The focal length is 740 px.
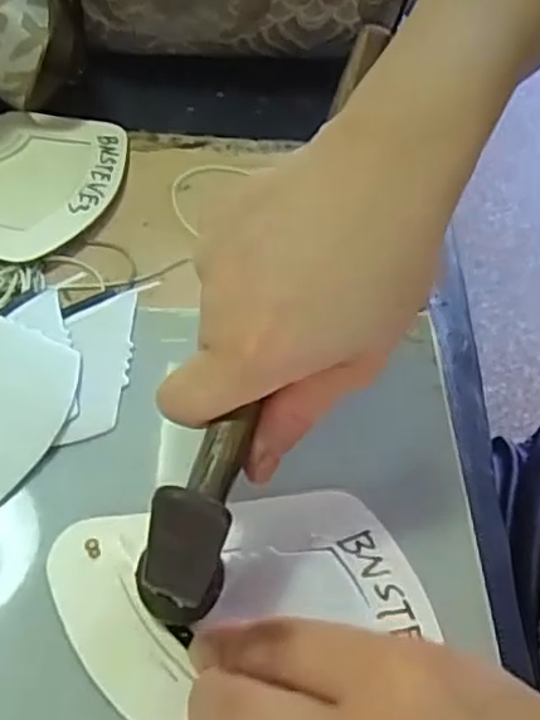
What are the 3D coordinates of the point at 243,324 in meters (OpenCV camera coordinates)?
(-0.008, -0.012, 0.226)

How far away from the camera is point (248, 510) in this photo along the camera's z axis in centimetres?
28.4

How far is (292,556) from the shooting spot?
0.913ft

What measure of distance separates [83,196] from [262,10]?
17.9cm

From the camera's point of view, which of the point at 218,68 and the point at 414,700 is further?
the point at 218,68

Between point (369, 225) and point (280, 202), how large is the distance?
0.03m

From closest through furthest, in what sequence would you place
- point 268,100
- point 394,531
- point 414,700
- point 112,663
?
point 414,700 < point 112,663 < point 394,531 < point 268,100

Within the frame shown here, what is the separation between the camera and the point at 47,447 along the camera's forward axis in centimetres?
29.5

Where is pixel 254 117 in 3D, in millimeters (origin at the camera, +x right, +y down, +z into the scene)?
(-11, -169, 497)

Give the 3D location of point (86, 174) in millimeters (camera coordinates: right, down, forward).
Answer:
(-103, -105, 404)

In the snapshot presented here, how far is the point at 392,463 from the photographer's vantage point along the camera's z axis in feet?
1.00

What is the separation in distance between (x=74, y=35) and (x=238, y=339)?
343 mm

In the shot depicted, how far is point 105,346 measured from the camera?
322 mm

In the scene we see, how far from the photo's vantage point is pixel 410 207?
23.5 centimetres

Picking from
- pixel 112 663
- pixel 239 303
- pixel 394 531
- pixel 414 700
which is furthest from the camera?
pixel 394 531

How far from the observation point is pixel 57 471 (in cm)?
29.0

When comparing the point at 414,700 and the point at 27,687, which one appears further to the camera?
the point at 27,687

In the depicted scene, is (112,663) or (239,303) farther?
(112,663)

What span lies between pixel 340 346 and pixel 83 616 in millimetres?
130

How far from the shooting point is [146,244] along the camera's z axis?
1.278 feet

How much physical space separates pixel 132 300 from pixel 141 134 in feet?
0.48

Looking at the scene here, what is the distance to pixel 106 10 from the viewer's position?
0.45 m

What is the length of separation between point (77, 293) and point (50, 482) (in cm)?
11.4
